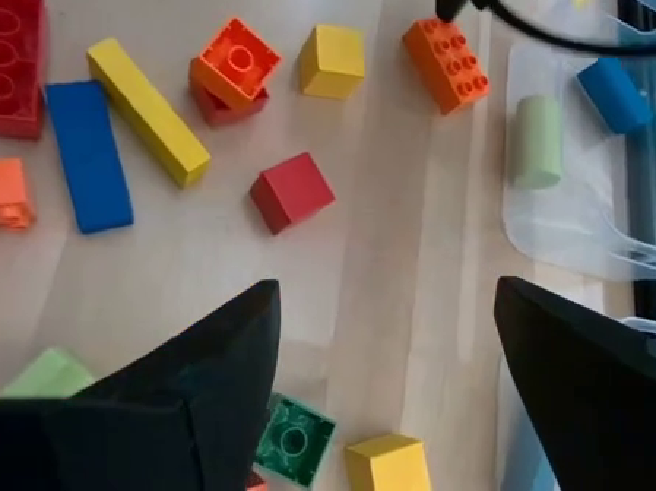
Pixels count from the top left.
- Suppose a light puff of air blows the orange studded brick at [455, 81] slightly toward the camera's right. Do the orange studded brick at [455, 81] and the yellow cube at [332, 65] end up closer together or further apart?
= further apart
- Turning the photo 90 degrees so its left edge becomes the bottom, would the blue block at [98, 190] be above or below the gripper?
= below
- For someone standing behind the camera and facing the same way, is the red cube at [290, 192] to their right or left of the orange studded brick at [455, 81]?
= left
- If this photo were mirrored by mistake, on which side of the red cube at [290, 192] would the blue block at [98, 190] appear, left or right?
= right
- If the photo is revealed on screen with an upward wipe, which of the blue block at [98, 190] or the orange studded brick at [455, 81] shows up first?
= the blue block
